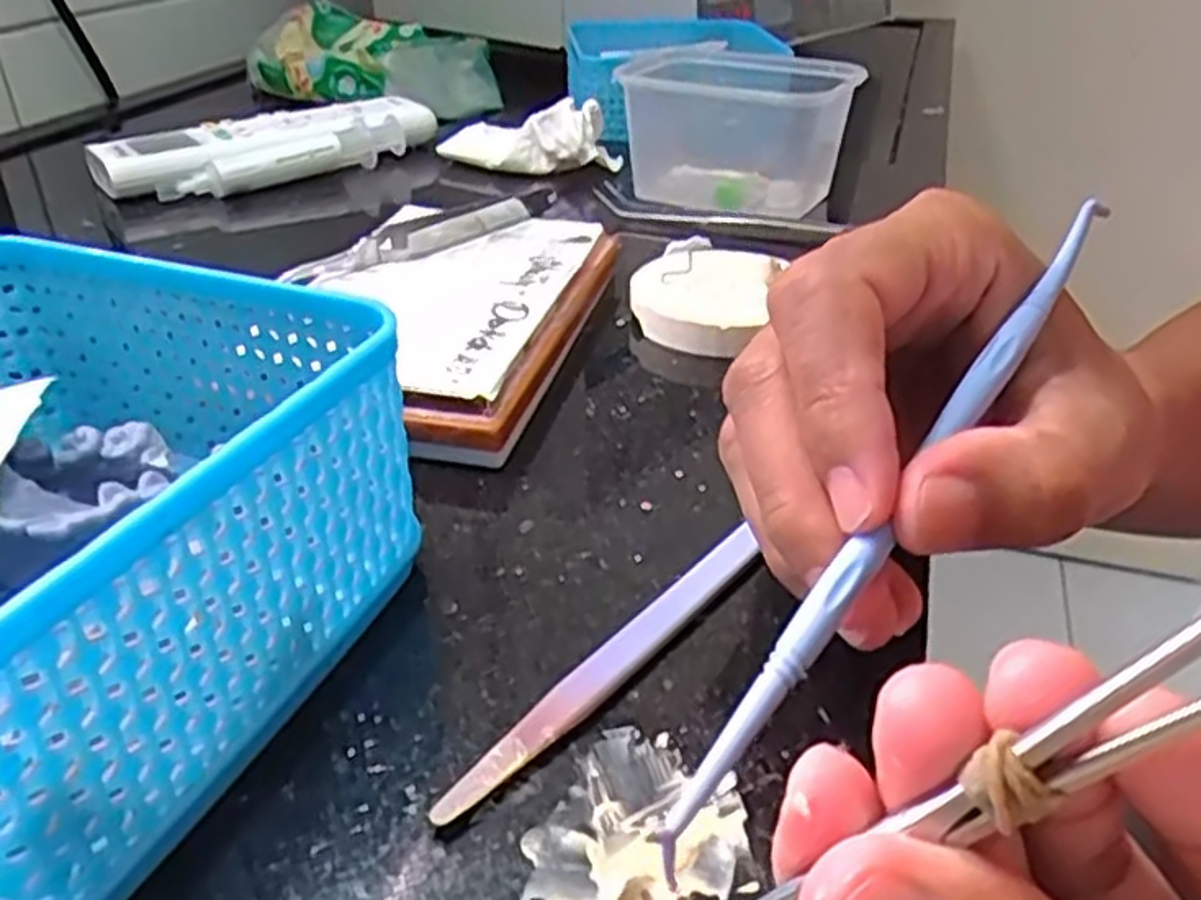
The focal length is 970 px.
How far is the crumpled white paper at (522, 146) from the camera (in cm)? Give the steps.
Opposite edges: (438, 145), (600, 136)
Physical size ≈ 8.5 cm
Size in pixels = sqrt((600 - 438)^2 + (145 - 136)^2) = 162 px
Distance from the camera = focal length * physical size / size in pixels = 970 * 8.5 / 162 = 50.9 cm
